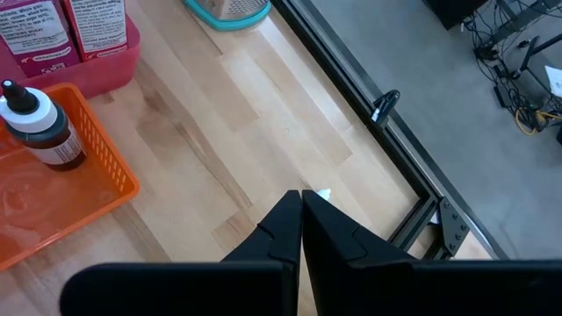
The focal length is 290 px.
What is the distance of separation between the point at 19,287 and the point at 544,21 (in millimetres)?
3811

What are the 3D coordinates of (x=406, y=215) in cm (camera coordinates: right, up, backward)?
(17.8, -8.3, -40.1)

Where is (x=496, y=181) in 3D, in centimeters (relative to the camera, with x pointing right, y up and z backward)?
(148.1, -16.8, -193.1)

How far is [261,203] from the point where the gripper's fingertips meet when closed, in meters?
0.223

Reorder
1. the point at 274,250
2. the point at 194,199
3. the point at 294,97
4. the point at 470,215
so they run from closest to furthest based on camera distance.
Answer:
1. the point at 274,250
2. the point at 194,199
3. the point at 294,97
4. the point at 470,215

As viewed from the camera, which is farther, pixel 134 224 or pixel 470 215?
pixel 470 215

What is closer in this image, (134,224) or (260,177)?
(134,224)

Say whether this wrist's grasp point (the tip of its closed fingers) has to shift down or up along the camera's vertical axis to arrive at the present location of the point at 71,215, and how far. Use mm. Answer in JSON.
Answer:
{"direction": "down", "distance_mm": 34}

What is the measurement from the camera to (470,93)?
2.152m

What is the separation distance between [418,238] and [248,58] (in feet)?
1.108

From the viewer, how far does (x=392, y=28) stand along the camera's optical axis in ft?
6.729

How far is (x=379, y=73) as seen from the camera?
1.840 meters

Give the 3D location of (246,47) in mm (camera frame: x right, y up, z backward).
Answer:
(-45, 149, -392)

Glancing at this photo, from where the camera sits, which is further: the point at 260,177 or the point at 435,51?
the point at 435,51

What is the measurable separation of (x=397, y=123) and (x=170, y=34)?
1.638m

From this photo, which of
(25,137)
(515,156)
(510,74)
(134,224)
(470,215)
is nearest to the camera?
(25,137)

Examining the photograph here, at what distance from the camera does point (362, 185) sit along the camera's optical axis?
390 mm

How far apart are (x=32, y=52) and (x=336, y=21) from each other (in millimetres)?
1905

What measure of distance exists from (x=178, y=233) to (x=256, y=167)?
0.113m

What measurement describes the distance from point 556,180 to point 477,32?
132.8 centimetres

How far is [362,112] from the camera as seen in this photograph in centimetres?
42.3

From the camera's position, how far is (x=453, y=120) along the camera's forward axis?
1.970 metres

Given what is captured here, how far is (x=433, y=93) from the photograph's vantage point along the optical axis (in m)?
1.984

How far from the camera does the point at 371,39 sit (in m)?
1.917

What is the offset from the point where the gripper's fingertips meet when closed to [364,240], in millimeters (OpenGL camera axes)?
(10, -1, 42)

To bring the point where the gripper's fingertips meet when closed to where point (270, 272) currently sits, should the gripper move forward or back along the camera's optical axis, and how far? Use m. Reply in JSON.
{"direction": "back", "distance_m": 0.074}

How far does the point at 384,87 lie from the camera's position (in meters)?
1.814
